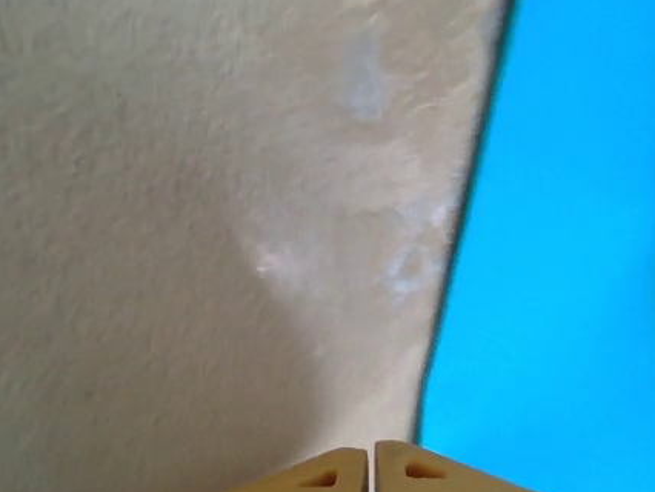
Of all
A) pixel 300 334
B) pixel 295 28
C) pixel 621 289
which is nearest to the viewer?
pixel 295 28

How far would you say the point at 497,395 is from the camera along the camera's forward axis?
0.431ft

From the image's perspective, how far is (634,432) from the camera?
8.47 inches

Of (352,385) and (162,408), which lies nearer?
(162,408)

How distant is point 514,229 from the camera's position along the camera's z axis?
0.11 meters

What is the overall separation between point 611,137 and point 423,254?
5.0 centimetres

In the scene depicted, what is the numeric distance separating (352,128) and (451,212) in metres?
0.03

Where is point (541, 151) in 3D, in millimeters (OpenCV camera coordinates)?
(37, -16, 101)

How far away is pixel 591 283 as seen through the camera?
0.450 feet

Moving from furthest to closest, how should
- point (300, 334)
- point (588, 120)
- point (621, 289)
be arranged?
point (621, 289), point (588, 120), point (300, 334)

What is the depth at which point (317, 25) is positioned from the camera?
64mm

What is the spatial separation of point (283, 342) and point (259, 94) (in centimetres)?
3.5

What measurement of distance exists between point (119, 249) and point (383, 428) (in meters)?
0.07

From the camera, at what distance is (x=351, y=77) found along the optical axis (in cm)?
7.0

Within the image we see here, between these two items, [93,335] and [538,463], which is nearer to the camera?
[93,335]

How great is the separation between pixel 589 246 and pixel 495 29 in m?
0.07

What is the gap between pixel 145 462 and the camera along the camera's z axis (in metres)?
0.08

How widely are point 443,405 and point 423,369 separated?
0.01 m

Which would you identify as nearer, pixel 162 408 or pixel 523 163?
pixel 162 408

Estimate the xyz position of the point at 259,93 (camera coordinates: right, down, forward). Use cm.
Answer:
(-0.7, -1.6, 6.4)

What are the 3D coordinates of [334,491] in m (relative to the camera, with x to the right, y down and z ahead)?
(0.001, 0.031, 0.074)

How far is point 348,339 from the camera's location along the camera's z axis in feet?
0.30

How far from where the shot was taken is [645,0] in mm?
101
